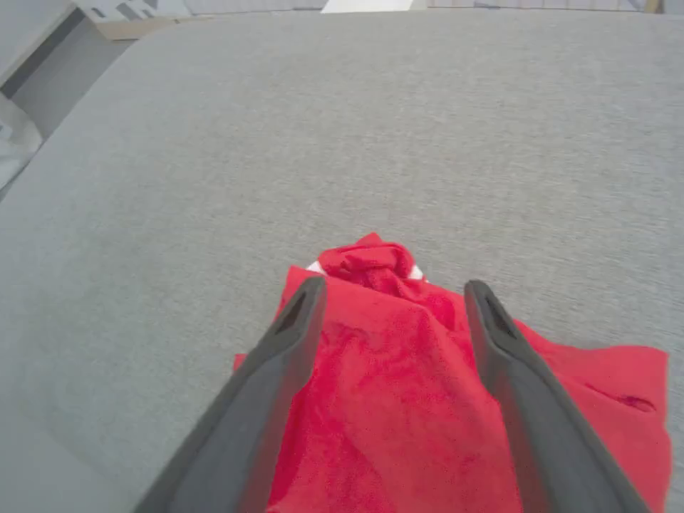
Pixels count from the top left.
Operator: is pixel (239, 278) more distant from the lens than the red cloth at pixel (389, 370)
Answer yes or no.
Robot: Yes.
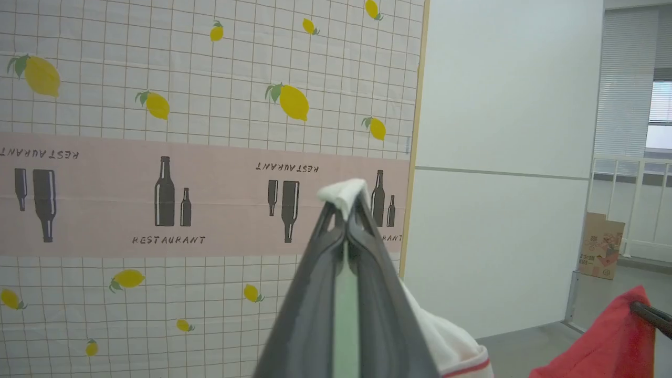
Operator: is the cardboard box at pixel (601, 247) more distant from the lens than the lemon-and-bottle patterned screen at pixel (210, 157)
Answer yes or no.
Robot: Yes.
